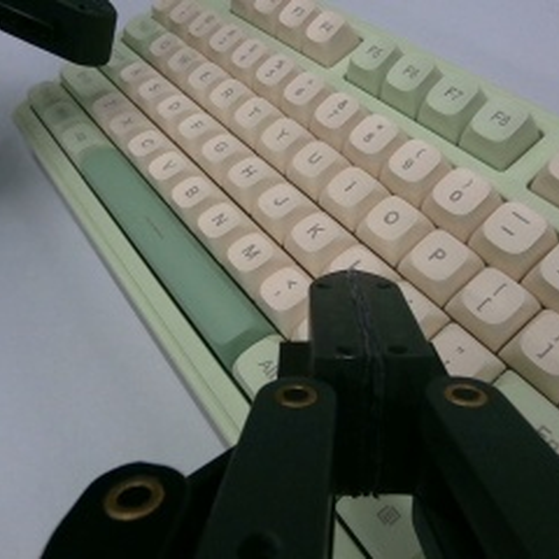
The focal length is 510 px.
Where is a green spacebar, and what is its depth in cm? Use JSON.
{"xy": [220, 310], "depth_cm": 15.2}
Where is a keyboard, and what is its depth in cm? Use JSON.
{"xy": [276, 152], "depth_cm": 18.0}
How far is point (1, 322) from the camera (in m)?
0.206
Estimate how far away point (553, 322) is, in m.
0.124
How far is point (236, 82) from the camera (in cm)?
20.5
